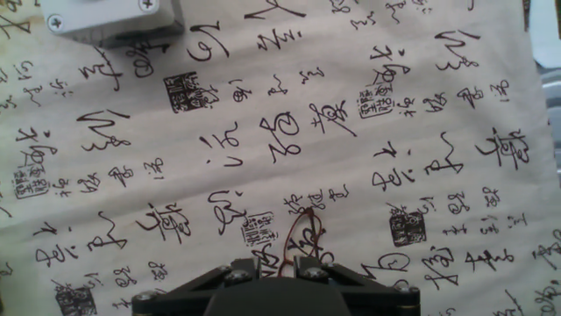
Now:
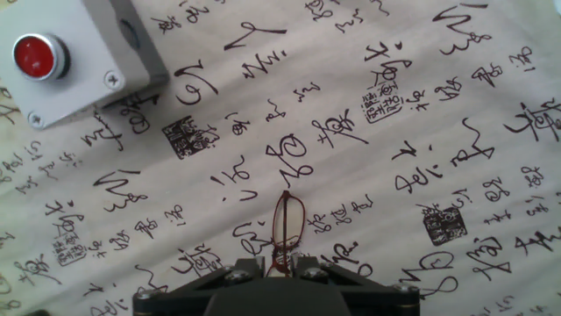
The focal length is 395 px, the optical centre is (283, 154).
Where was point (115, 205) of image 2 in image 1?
[94, 145]
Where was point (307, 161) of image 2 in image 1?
[297, 140]
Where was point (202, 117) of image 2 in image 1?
[206, 76]
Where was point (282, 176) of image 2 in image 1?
[270, 151]
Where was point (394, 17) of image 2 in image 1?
[403, 26]
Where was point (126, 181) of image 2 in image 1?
[113, 123]
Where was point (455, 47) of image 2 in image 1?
[448, 65]
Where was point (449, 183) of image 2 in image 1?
[419, 188]
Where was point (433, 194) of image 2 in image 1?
[403, 196]
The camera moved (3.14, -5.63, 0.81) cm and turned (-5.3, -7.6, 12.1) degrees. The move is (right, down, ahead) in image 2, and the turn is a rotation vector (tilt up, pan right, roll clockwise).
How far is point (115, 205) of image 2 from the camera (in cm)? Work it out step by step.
Same point in image 1: (94, 145)
Lens distortion: small
With the camera's turn undone = (94, 145) rotated by (5.3, 7.6, -12.1) degrees = (153, 143)
Disparity in y = 143 − 205 = -62 px
Pixels from centre = 143 − 154 = -11 px
Depth = (focal length × move down − pixels from centre × move ahead) / disparity = (395 × (-5.63) − (-11) × 0.81) / (-62) = (-2223.85 − (-8.91)) / (-62) = -2214.94 / (-62) = 35.7 cm
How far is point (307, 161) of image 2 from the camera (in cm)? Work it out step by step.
Same point in image 1: (297, 140)
Lens distortion: small
With the camera's turn undone = (297, 140) rotated by (5.3, 7.6, -12.1) degrees = (343, 95)
Disparity in y = 95 − 161 = -66 px
Pixels from centre = 95 − 154 = -59 px
Depth = (focal length × move down − pixels from centre × move ahead) / disparity = (395 × (-5.63) − (-59) × 0.81) / (-66) = (-2223.85 − (-47.79)) / (-66) = -2176.06 / (-66) = 33.0 cm
